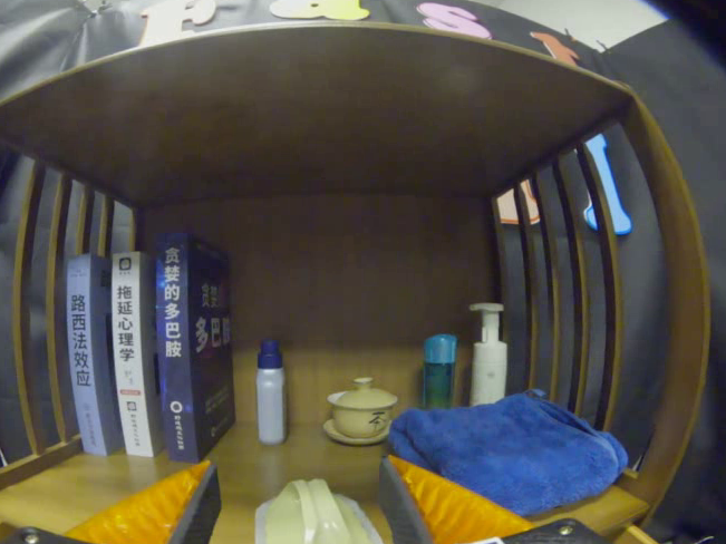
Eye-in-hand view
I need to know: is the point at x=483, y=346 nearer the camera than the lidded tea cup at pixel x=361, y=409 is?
No.
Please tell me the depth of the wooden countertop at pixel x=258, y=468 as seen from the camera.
Roughly 297 mm.
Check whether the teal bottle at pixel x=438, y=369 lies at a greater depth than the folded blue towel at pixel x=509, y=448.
Yes.
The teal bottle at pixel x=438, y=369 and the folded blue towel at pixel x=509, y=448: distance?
Roughly 172 mm.
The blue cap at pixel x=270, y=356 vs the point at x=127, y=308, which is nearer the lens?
The point at x=127, y=308.
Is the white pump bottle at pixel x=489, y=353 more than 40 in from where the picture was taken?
No.
